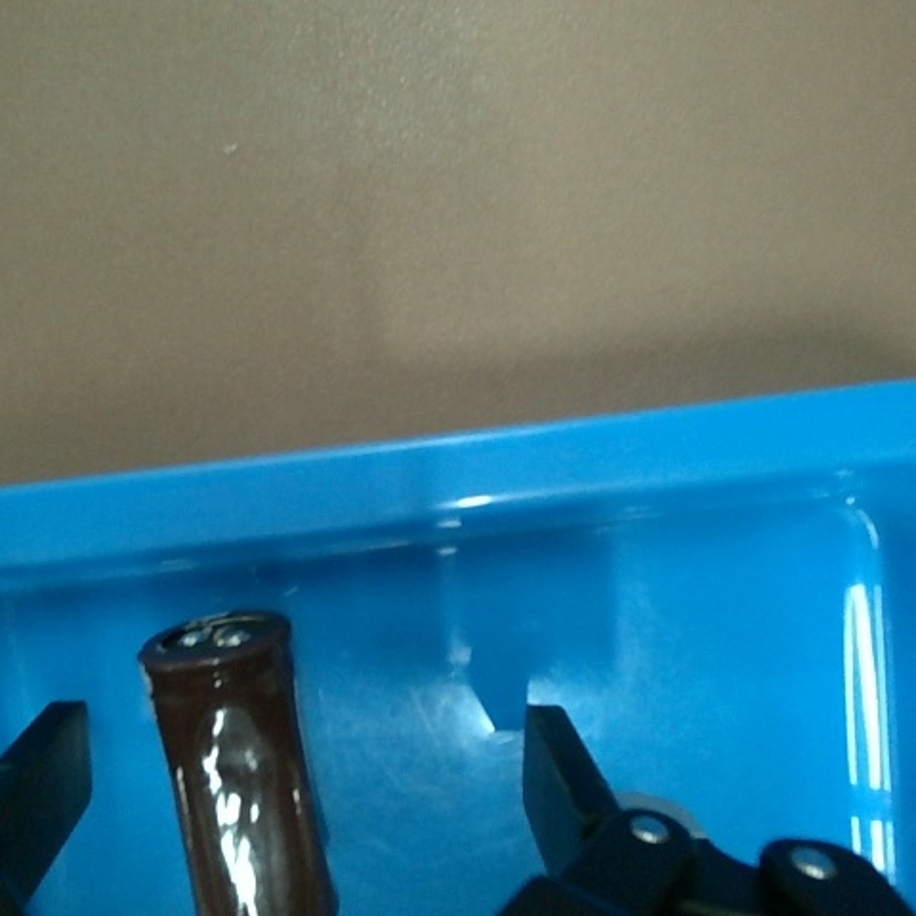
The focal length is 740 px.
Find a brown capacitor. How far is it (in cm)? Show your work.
Pixel: (218, 672)
Opposite edges: (172, 783), (304, 760)
Size in pixels = sqrt((304 - 172)^2 + (783 - 760)^2) = 134 px
Physical size ≈ 2.5 cm
Distance = focal length * physical size / size in pixels = 740 * 2.5 / 134 = 13.8 cm
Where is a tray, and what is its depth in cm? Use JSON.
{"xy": [722, 581], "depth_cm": 15.7}
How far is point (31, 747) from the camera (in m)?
0.130
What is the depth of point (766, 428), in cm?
12.4
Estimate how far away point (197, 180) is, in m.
0.152
